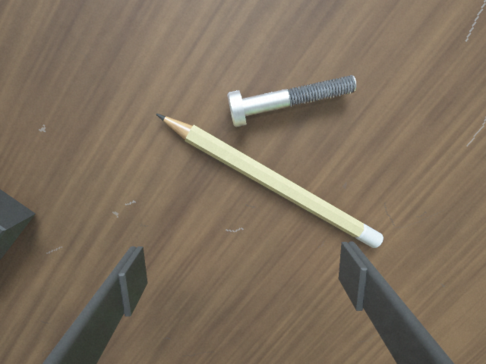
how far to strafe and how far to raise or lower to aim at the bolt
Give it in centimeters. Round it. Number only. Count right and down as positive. +2, -6
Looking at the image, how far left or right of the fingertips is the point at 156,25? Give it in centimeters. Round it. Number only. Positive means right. -4
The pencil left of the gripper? no
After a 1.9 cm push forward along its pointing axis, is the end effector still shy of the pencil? yes
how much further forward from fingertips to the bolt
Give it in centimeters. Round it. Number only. 3
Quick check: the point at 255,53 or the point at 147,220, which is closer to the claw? point at 147,220
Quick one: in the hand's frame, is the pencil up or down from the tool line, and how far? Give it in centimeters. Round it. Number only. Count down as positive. -2
